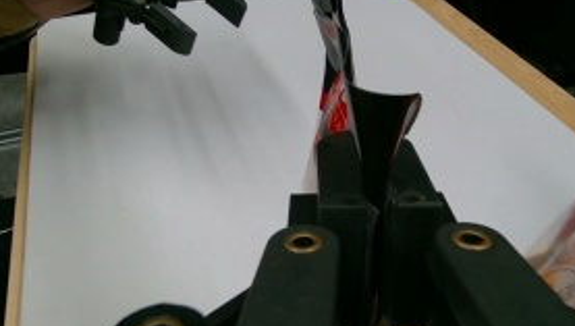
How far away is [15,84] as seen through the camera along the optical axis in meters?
1.583

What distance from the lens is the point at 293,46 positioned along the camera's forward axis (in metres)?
0.560

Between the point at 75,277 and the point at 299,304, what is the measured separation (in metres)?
0.328

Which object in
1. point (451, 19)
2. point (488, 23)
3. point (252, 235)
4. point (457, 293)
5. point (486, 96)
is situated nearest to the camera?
point (457, 293)

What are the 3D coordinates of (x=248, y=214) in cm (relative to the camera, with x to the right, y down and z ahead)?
(-3.1, 4.2, 37.6)

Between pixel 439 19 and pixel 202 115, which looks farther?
pixel 439 19

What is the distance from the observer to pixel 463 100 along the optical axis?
47.8cm

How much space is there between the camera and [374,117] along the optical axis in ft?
0.279

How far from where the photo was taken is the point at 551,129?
443mm

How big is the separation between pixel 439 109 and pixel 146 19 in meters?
0.301

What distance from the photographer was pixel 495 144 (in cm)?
43.0

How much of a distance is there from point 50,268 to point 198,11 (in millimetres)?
400

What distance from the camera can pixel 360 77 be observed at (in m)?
0.511

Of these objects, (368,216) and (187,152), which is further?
(187,152)

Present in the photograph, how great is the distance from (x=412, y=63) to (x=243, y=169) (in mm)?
257

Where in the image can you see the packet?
(341, 44)

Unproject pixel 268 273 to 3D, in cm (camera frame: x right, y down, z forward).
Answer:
(-0.2, 1.5, 6.5)

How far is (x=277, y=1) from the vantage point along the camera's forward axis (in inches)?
25.54
